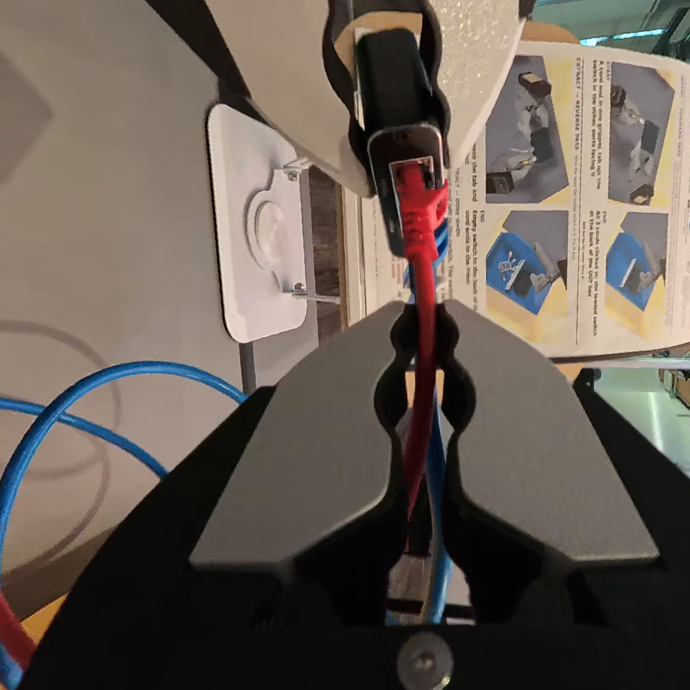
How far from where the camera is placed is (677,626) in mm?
51

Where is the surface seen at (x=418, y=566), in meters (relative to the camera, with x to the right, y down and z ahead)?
(0.714, 1.967, 4.214)

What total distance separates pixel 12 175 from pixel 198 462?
29.6 centimetres

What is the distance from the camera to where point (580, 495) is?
0.222 feet

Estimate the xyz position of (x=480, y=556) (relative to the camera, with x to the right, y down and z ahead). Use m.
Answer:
(0.021, 0.032, 0.069)

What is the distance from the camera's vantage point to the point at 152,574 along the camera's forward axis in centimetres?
6.9

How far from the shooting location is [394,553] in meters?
0.078

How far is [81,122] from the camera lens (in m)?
0.345

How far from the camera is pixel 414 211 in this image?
0.130 metres

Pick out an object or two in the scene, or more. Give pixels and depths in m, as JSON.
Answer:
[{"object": "instruction sheet", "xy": [600, 197], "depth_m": 0.404}, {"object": "grey counter", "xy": [21, 197], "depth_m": 0.311}]

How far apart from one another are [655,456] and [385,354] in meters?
0.057

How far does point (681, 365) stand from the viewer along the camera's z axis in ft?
10.952

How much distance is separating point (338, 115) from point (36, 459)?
0.957 feet

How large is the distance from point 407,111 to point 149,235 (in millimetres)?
311

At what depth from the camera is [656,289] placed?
42.8 centimetres
